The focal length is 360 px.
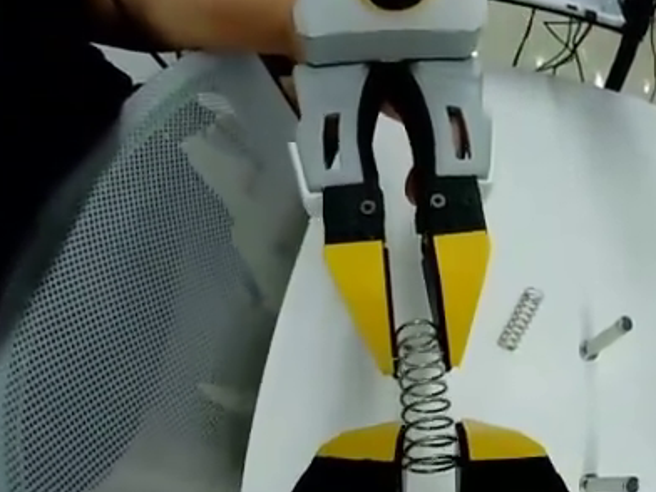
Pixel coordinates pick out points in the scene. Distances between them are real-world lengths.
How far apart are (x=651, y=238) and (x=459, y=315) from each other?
1.003 feet

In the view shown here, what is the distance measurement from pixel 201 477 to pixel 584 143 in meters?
0.530

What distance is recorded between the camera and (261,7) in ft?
0.682

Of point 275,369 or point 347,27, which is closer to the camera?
point 347,27

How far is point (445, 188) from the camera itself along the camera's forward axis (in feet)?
0.416

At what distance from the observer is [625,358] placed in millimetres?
195

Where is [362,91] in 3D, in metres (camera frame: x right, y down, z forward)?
(0.011, -0.065, 0.138)

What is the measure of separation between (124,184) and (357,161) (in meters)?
0.173

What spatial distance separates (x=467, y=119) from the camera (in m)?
0.131

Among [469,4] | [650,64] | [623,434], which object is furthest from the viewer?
[650,64]

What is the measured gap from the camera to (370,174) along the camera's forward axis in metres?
0.133

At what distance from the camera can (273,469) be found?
0.690 ft

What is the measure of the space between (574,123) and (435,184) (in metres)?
0.384

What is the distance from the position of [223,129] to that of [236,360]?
7.45 inches

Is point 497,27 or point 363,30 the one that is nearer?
point 363,30

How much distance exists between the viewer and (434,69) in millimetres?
137

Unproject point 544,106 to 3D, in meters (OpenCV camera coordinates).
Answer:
(0.277, -0.197, 0.386)

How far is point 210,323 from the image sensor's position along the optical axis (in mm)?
270

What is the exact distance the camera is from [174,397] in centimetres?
23.5

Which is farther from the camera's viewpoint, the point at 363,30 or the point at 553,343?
the point at 553,343

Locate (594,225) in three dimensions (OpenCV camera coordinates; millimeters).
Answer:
(252, -25, 270)

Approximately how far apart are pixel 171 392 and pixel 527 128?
455mm

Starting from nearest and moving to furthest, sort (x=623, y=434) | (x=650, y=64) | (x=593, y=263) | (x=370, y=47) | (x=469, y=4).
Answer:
(x=469, y=4)
(x=370, y=47)
(x=623, y=434)
(x=593, y=263)
(x=650, y=64)
